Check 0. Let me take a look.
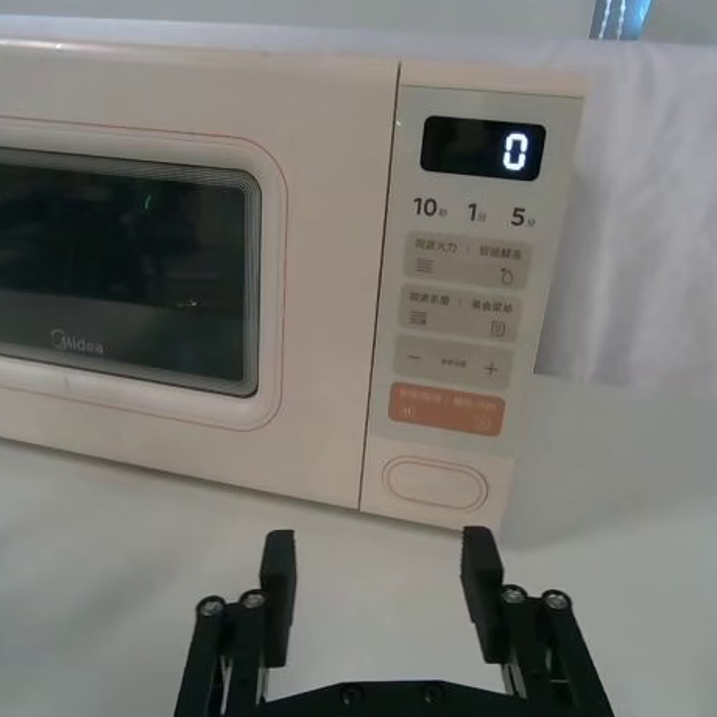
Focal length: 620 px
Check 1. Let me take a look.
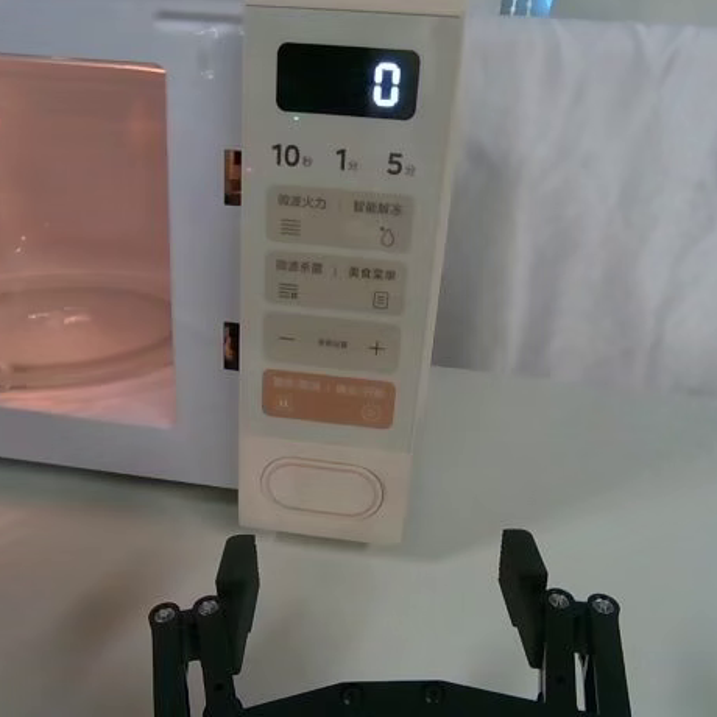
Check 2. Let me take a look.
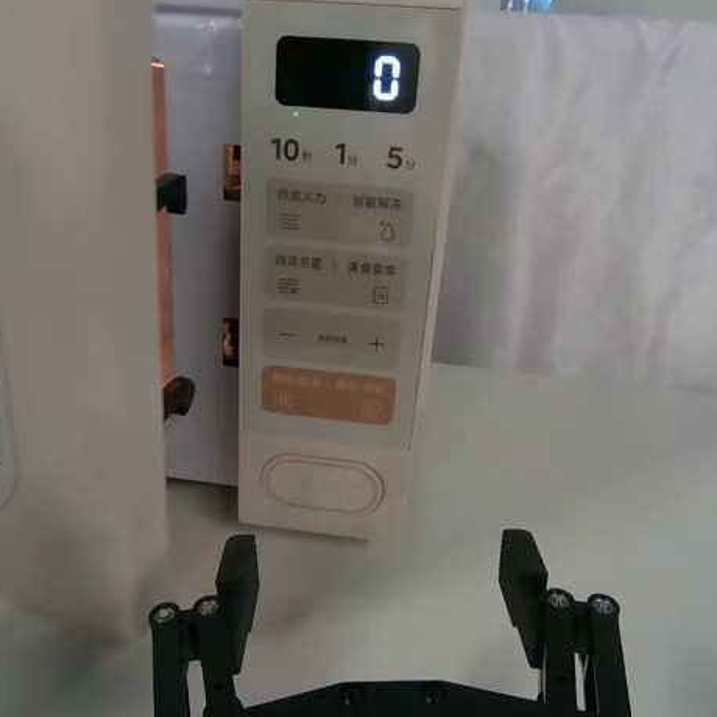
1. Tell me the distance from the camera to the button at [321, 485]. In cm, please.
28.6
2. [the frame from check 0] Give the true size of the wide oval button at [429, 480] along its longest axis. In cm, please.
5.7
